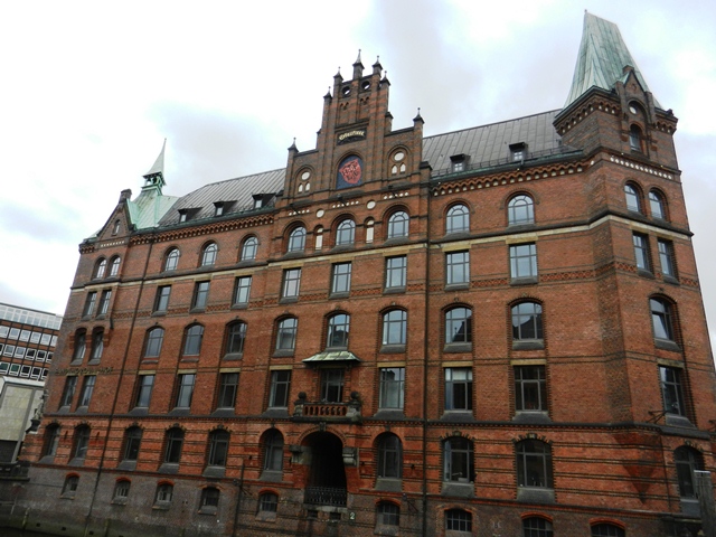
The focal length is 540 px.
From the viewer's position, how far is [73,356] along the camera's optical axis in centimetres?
3872

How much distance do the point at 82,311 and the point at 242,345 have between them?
49.7 feet

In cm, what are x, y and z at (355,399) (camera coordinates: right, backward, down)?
(-14, -2720, 663)

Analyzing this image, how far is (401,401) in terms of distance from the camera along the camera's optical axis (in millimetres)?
26953

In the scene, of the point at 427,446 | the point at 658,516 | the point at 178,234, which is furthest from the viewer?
the point at 178,234

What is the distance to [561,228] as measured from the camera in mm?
26641

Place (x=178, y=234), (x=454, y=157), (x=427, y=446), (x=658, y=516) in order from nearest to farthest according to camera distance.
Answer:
1. (x=658, y=516)
2. (x=427, y=446)
3. (x=454, y=157)
4. (x=178, y=234)

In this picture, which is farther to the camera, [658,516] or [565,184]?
[565,184]

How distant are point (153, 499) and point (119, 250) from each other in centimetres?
1866

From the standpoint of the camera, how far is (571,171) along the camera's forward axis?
2750 centimetres

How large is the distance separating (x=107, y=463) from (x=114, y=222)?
60.2 ft

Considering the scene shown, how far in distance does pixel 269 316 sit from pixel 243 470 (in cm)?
866

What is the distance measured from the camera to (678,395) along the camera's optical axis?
23.5m

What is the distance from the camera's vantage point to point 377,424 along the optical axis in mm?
26625

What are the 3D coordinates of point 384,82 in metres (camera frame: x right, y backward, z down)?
(1.65, -33.94, -11.72)

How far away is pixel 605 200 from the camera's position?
83.7 ft

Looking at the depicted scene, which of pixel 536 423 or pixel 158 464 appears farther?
pixel 158 464

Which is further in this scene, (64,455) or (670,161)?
(64,455)

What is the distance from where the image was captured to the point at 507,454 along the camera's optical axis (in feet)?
78.5

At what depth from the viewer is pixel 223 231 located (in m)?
37.1

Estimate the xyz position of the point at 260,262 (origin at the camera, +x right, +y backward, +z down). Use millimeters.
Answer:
(-6267, -34531, -394)

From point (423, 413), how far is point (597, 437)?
7.68 m

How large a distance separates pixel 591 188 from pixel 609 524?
15088 millimetres
